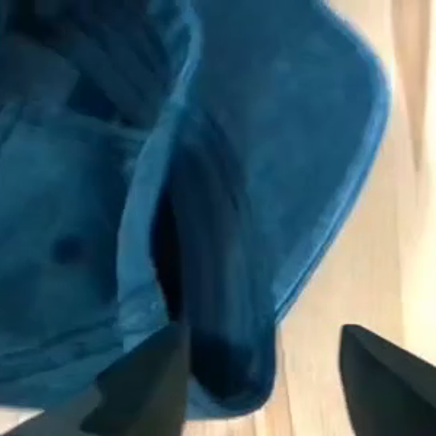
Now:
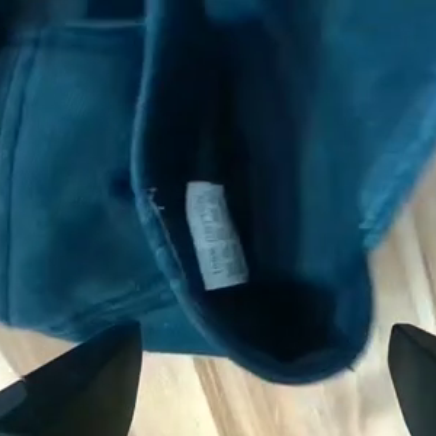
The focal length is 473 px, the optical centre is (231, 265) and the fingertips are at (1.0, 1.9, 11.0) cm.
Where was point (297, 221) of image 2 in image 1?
[216, 299]
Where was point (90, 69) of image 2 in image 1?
[67, 148]
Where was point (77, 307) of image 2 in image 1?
out of view
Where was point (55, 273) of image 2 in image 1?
out of view
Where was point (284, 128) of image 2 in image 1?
[212, 232]
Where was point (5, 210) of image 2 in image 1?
out of view
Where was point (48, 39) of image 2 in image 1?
[32, 115]
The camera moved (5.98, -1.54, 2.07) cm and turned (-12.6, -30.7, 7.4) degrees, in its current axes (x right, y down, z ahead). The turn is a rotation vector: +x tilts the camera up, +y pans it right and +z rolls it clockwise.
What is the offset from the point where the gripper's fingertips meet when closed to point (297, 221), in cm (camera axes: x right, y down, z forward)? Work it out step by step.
Same point in image 1: (216, 299)
Lens distortion: small
Corrected for the turn = (216, 299) rotated by (12.6, 30.7, -7.4) degrees = (491, 173)
Parallax in x = 491 - 297 = 194 px
Pixels from centre = 491 - 231 = 260 px
Depth = (focal length × move right - pixels from centre × move ahead) / parallax = (473 × 5.98 - 260 × 2.07) / 194 = (2828.54 - 538.2) / 194 = 2290.34 / 194 = 11.8 cm
Right of the camera = (x - centre x) × depth / focal length = (297 - 231) × 11.8 / 473 = 1.6 cm
Down from the camera = (y - centre y) × depth / focal length = (221 - 265) × 11.8 / 473 = -1.1 cm
From the fingertips = (right, down, depth) - fingertips = (1.6, -1.1, 11.8) - (1.0, 1.9, 11.0) = (0.6, -3.0, 0.8) cm
Between the fingers? no
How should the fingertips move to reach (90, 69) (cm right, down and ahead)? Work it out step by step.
Same point in image 1: (67, 148)
Lens distortion: small
Corrected for the turn = (67, 148) rotated by (12.6, 30.7, -7.4) degrees = (304, 43)
Parallax in x = 304 - 90 = 214 px
Pixels from centre = 304 - 231 = 73 px
Depth = (focal length × move right - pixels from centre × move ahead) / parallax = (473 × 5.98 - 73 × 2.07) / 214 = (2828.54 - 151.11) / 214 = 2677.43 / 214 = 12.5 cm
Right of the camera = (x - centre x) × depth / focal length = (90 - 231) × 12.5 / 473 = -3.7 cm
Down from the camera = (y - centre y) × depth / focal length = (69 - 265) × 12.5 / 473 = -5.2 cm
From the fingertips = (right, down, depth) - fingertips = (-3.7, -5.2, 12.5) - (1.0, 1.9, 11.0) = (-4.7, -7.1, 1.5) cm
Between the fingers? no
